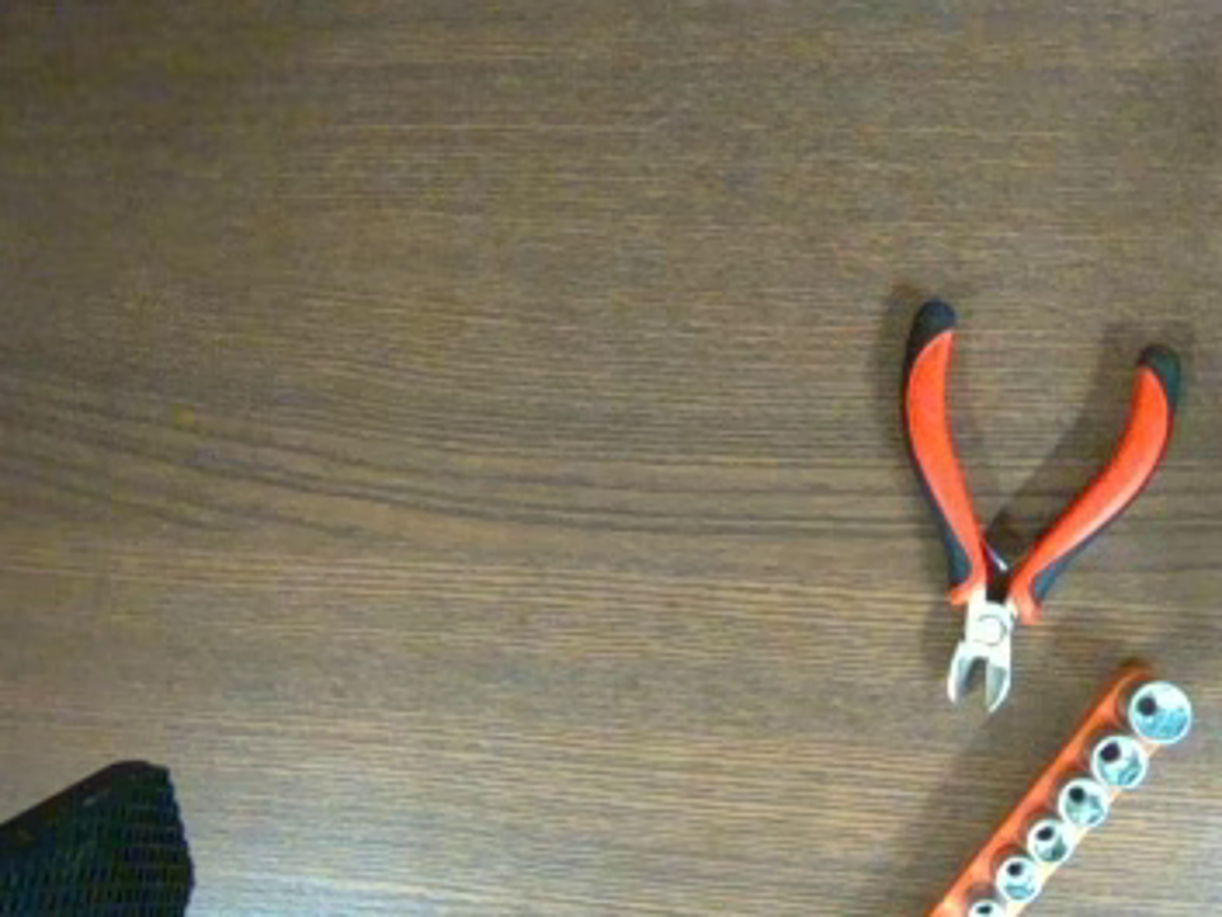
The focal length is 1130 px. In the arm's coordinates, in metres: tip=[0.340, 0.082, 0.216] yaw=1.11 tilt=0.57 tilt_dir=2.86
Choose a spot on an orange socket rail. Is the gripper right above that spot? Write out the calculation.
Orange socket rail: pixel (1133, 724)
Going straight down, the gripper lands at: (811, 622)
Error right in the image ~ 0.084 m
Error up in the image ~ -0.024 m
Image right, in the arm's axes = (cos(yaw), sin(yaw)) = (cos(1.11), sin(1.11)) = (0.445, 0.896)
Image up, in the arm's axes = (-sin(yaw), cos(yaw)) = (-0.896, 0.445)
Move = error right * image right + error up * image up = 0.084 * (0.445, 0.896) + (-0.024) * (-0.896, 0.445) = (0.059, 0.065) m
Target = tip + move = (0.340, 0.082) + (0.059, 0.065) = (0.399, 0.147) m
Distance to move = sqrt(0.059**2 + 0.065**2) = 0.088 m
Lined up (within 0.02 m)? 0.088 >= 0.02, so no
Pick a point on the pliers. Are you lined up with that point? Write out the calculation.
Pliers: pixel (1005, 592)
Going straight down, the gripper lands at: (811, 622)
Error right in the image ~ 0.053 m
Error up in the image ~ 0.010 m
Image right, in the arm's axes = (cos(yaw), sin(yaw)) = (cos(1.11), sin(1.11)) = (0.445, 0.896)
Image up, in the arm's axes = (-sin(yaw), cos(yaw)) = (-0.896, 0.445)
Move = error right * image right + error up * image up = 0.053 * (0.445, 0.896) + 0.010 * (-0.896, 0.445) = (0.015, 0.052) m
Target = tip + move = (0.340, 0.082) + (0.015, 0.052) = (0.355, 0.134) m
Distance to move = sqrt(0.015**2 + 0.052**2) = 0.054 m
Lined up (within 0.02 m)? 0.054 >= 0.02, so no
